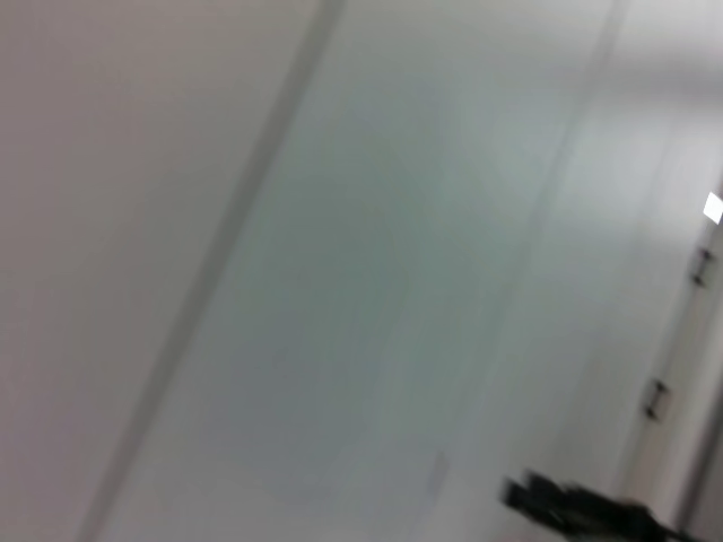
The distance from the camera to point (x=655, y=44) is 0.72 m.
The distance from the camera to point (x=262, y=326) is 0.42 m.
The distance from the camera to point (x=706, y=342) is 0.92 m.
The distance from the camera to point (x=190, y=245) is 0.38 m.
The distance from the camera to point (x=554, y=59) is 0.59 m.
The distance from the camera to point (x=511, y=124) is 0.57 m.
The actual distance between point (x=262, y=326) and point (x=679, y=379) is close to 0.70 m.
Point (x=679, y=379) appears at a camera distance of 0.92 m.
